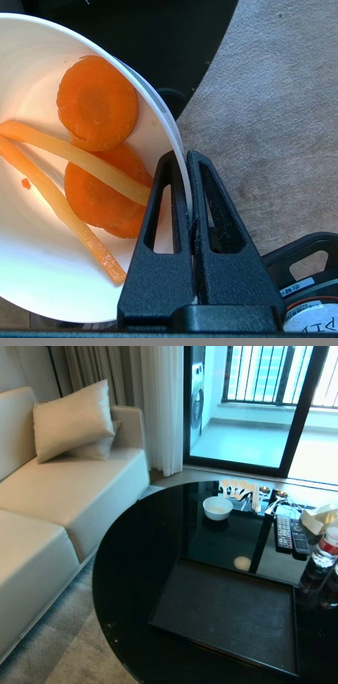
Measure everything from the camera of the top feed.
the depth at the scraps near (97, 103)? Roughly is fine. It's about 13 cm away.
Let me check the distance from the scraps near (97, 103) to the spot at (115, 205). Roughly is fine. roughly 5 cm
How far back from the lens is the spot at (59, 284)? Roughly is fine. 14 cm from the camera.
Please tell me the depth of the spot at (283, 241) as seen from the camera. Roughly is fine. The spot at (283, 241) sits about 80 cm away.
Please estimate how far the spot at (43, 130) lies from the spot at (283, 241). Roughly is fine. Roughly 77 cm in a straight line.
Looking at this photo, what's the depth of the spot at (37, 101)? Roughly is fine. Around 15 cm.
